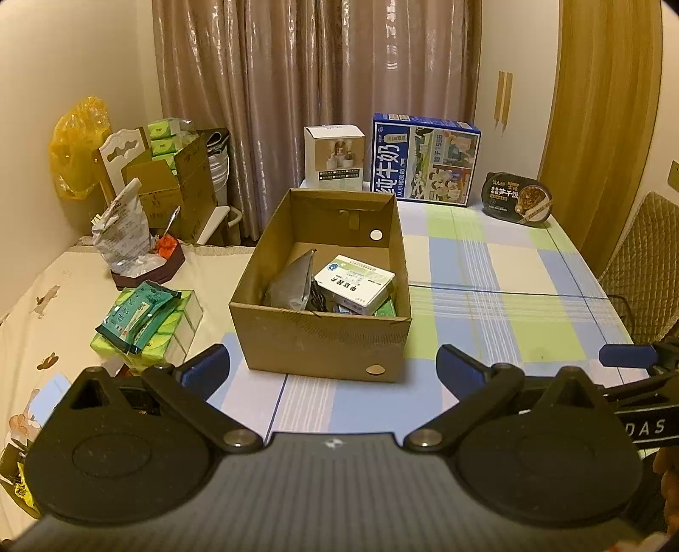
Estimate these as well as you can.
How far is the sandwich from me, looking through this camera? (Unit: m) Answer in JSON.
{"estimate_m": null}
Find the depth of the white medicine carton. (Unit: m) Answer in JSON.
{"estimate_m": 0.477}
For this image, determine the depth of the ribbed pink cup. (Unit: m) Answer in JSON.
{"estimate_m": null}
